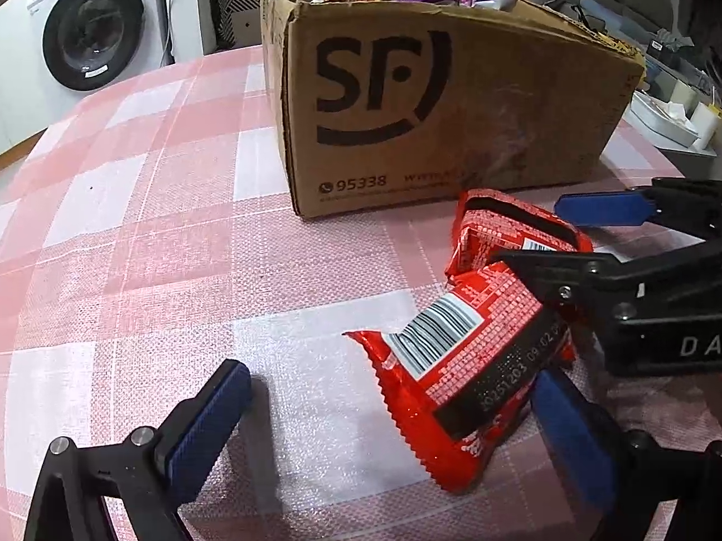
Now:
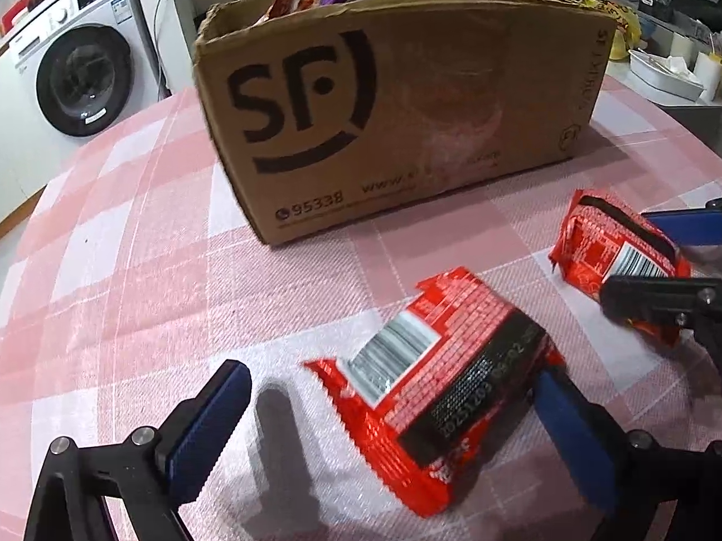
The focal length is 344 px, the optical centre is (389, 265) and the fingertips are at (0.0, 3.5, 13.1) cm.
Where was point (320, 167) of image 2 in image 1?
[374, 149]
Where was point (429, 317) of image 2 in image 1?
[474, 302]
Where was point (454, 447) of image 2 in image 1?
[488, 421]
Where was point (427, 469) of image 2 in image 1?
[460, 443]
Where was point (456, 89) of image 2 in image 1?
[507, 104]
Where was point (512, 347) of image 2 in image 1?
[543, 336]
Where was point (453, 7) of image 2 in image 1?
[522, 31]
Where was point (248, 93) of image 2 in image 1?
[335, 63]
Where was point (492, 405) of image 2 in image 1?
[523, 385]
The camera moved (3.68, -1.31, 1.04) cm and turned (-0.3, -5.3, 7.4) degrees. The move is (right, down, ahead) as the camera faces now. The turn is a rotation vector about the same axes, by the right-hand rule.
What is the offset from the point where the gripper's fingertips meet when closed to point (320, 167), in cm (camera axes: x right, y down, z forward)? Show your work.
Match in image 1: (374, 149)
Lens distortion: small
Without the rotation = (374, 149) rotated by (0.3, 5.3, -7.4) degrees = (391, 148)
Shift in x = 391 - 320 = 71 px
Pixels from centre = 391 - 389 = 2 px
Depth = (focal length · move right - pixels from centre · move ahead) / shift = (344 · 3.68 - 2 · 1.04) / 71 = (1265.92 - 2.08) / 71 = 1263.84 / 71 = 17.8 cm
Right of the camera ≈ -3.7 cm
Down from the camera ≈ -5.3 cm
Offset = (right, down, depth) - fingertips = (-3.7, -5.3, 17.8) - (0.0, 3.5, 13.1) = (-3.7, -8.8, 4.7) cm
Would the fingertips close on that exact spot? no
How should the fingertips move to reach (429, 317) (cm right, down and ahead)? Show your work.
Match in image 1: (474, 302)
Lens distortion: small
Without the rotation = (474, 302) rotated by (0.3, 5.3, -7.4) degrees = (513, 288)
Shift in x = 513 - 429 = 84 px
Pixels from centre = 513 - 389 = 124 px
Depth = (focal length · move right - pixels from centre · move ahead) / shift = (344 · 3.68 - 124 · 1.04) / 84 = (1265.92 - 128.96) / 84 = 1136.96 / 84 = 13.5 cm
Right of the camera = (x - centre x) · depth / focal length = (429 - 389) · 13.5 / 344 = 1.6 cm
Down from the camera = (y - centre y) · depth / focal length = (317 - 265) · 13.5 / 344 = 2.0 cm
Offset = (right, down, depth) - fingertips = (1.6, 2.0, 13.5) - (0.0, 3.5, 13.1) = (1.6, -1.5, 0.4) cm
Would the fingertips close on that exact spot? maybe
